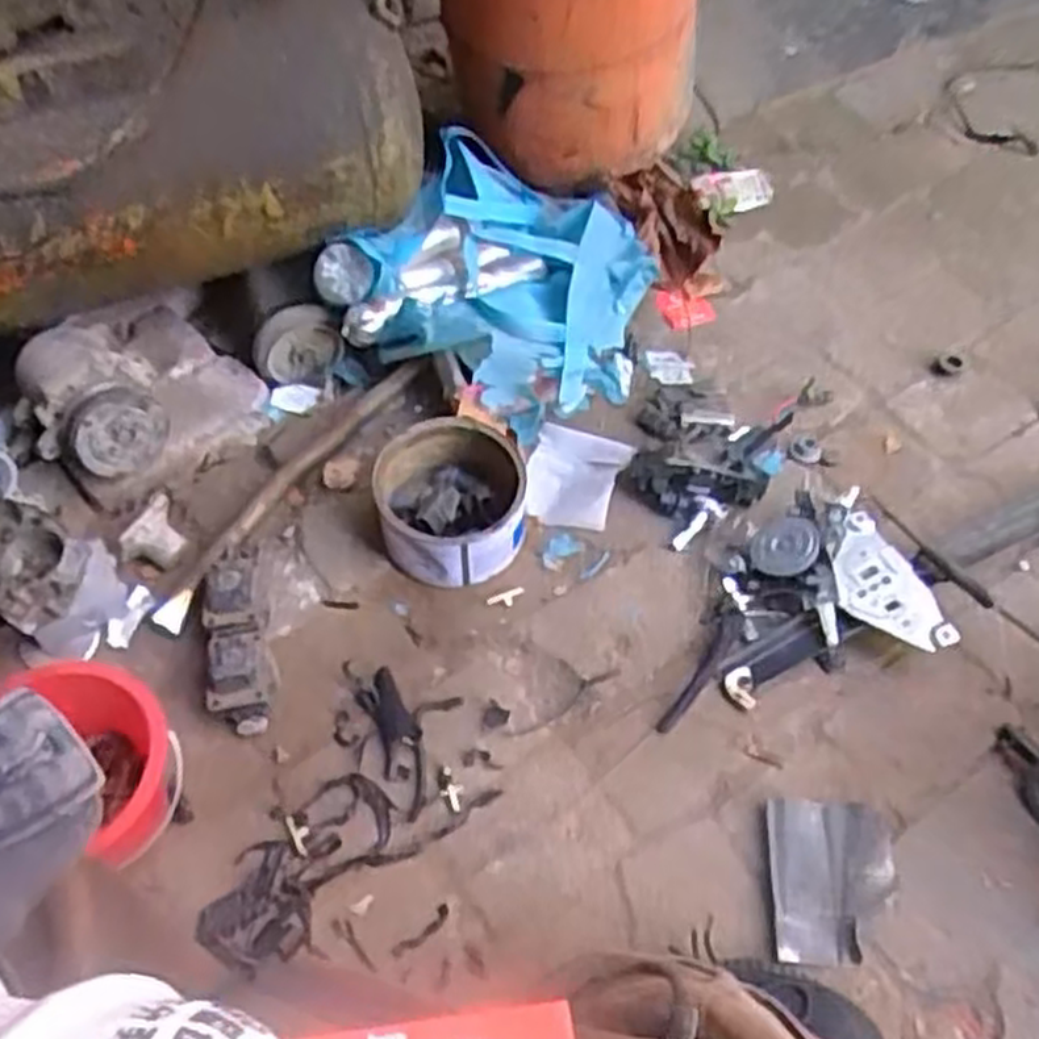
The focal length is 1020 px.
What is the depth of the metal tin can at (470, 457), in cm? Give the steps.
Endpoints: (452, 415), (452, 589)
True span: about 17.7 cm
Span in pixels = 589 - 415 = 174 px
Depth = focal length * true span / span in pixels = 1020 * 17.7 / 174 = 103.8 cm
